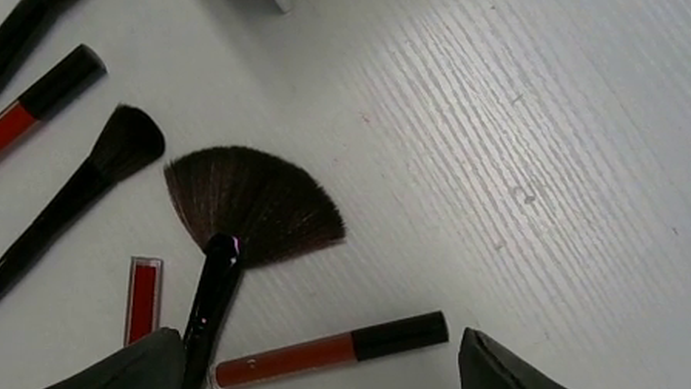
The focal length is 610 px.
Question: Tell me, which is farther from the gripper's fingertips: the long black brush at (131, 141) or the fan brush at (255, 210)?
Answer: long black brush

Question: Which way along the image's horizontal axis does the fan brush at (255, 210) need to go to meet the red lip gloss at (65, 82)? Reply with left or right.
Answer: left

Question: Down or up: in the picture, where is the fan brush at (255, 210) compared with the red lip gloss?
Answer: down

